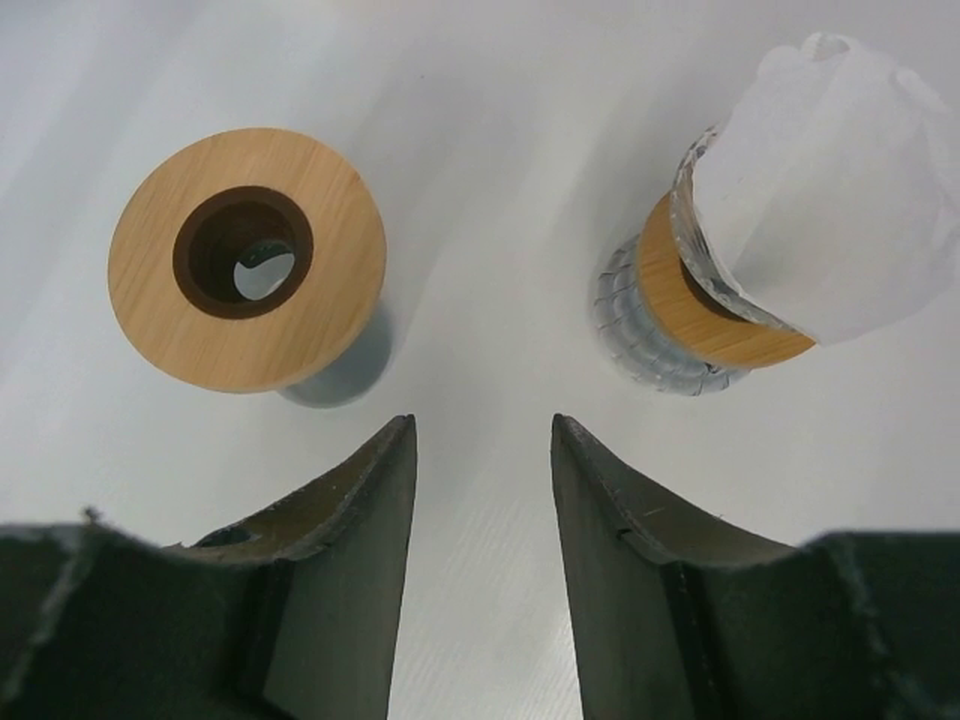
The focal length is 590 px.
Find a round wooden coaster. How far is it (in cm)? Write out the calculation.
Pixel: (242, 195)
Edges: (108, 261), (384, 261)
Span in pixels = 384 - 108 = 276 px
True span ≈ 12.0 cm
Depth = focal length · true span / span in pixels = 590 · 12.0 / 276 = 25.7 cm
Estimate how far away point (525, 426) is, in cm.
36.7
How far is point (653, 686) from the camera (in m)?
0.068
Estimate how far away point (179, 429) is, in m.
0.377
